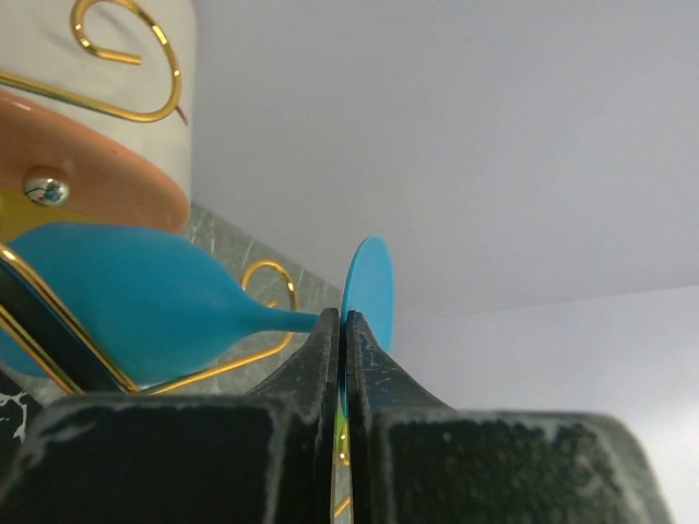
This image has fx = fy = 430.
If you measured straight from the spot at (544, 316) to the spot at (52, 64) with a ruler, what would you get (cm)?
About 97.3 cm.

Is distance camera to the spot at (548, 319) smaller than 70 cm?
Nope.

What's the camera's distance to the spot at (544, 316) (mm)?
About 954 mm.

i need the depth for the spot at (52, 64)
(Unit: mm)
About 204 mm.

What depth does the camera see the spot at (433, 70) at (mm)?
About 400 mm.

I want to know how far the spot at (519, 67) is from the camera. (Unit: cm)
About 39.4 cm.

